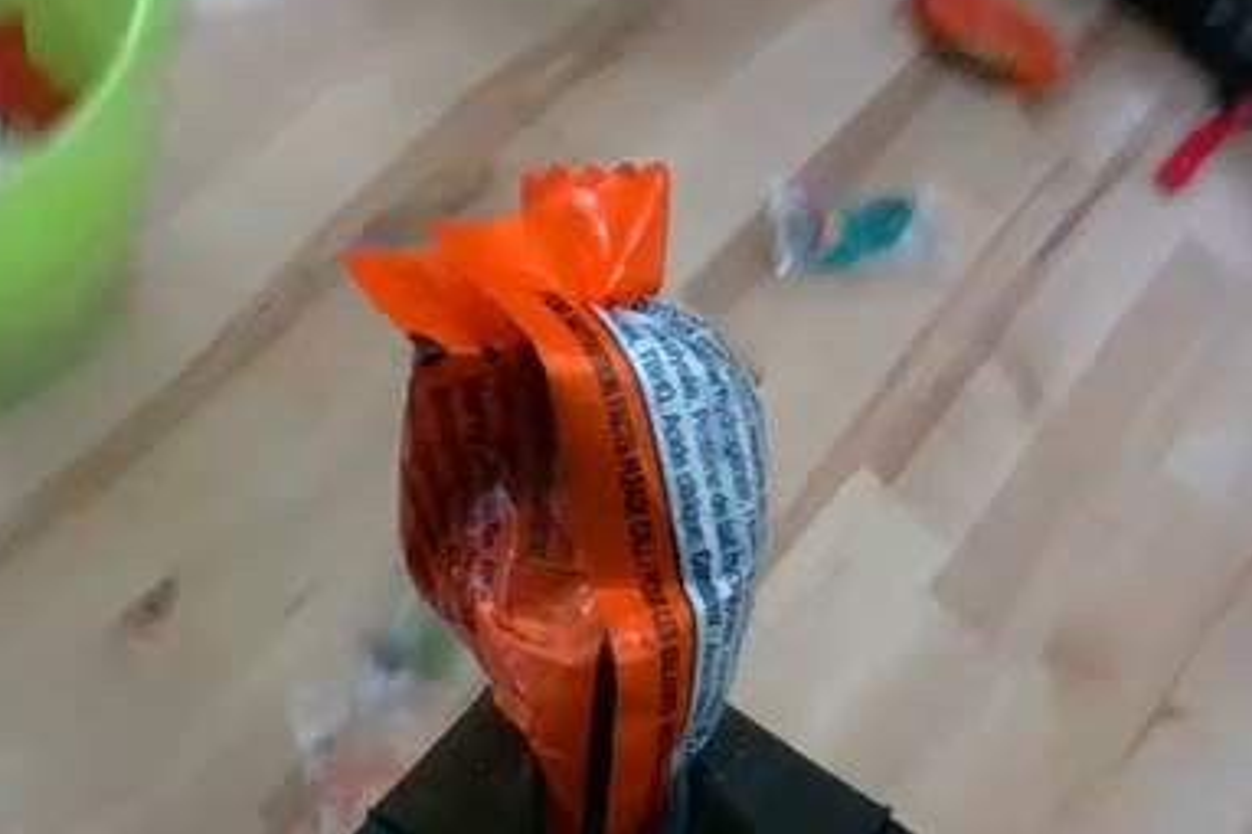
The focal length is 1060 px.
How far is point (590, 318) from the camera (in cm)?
8.6
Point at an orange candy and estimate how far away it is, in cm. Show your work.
Location: (573, 485)
Endpoints: (460, 635), (764, 545)
Size in pixels = √((764 − 460)² + (635 − 545)²) = 317 px
Physical size ≈ 2.6 cm
Distance from the camera = focal length × physical size / size in pixels = 1060 × 2.6 / 317 = 8.7 cm
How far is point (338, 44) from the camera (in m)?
0.368
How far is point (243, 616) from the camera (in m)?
0.301
